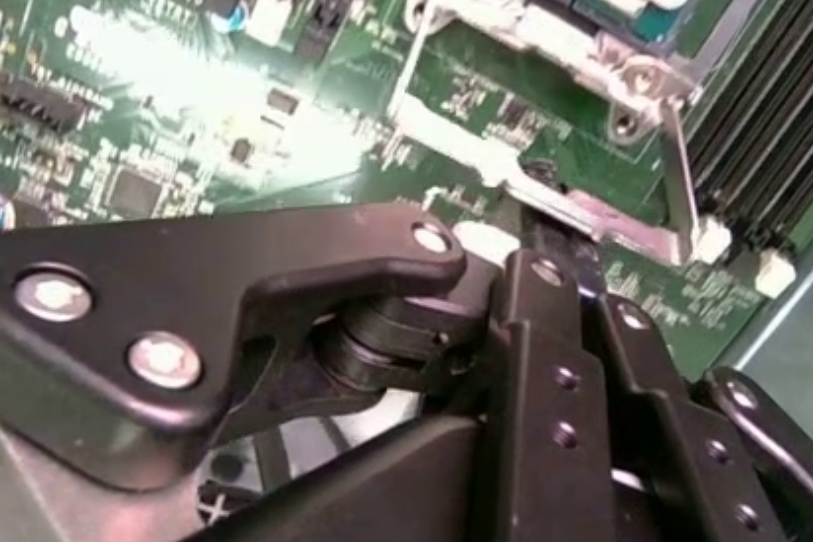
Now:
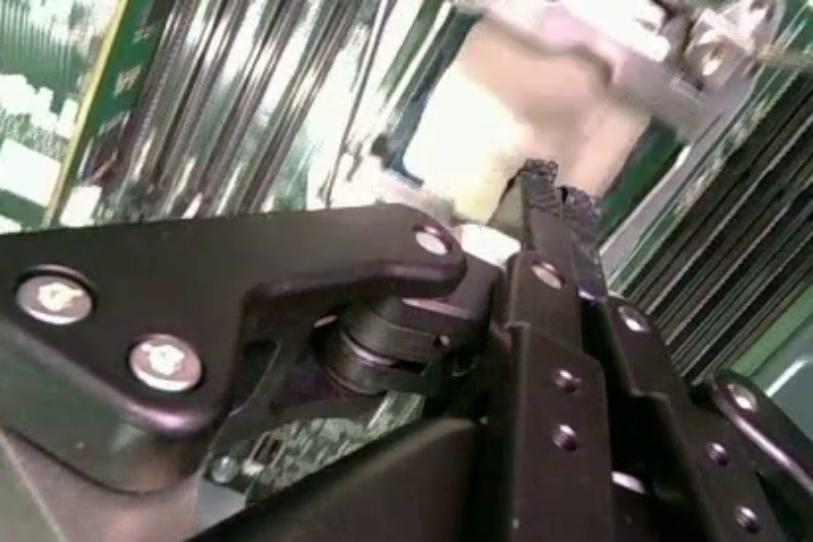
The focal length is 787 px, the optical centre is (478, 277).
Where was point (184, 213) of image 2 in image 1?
out of view
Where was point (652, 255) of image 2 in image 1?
[763, 30]
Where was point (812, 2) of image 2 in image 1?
out of view
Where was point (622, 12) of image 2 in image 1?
out of view
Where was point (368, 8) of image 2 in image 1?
out of view
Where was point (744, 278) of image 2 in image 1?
out of view
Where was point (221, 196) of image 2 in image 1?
out of view
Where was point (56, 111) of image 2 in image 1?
out of view
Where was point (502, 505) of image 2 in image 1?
on the gripper
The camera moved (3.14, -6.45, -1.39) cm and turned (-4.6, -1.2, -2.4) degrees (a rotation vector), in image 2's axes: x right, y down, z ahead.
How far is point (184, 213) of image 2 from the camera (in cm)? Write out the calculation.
Match in image 1: out of view, so can't triangulate
Depth by eye ≈ 18.0 cm
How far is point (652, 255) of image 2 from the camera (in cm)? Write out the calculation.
Match in image 1: (763, 30)
Lens distortion: small
Corrected for the turn = (763, 30) rotated by (4.6, 1.2, 2.4) degrees = (802, -31)
Shift in y = -31 - 255 = -286 px
Pixels from centre = -31 - 277 = -308 px
Depth = (focal length × move down - pixels from centre × move ahead) / shift = (787 × (-6.45) - (-308) × (-1.39)) / (-286) = (-5076.15 - 428.12) / (-286) = -5504.27 / (-286) = 19.2 cm
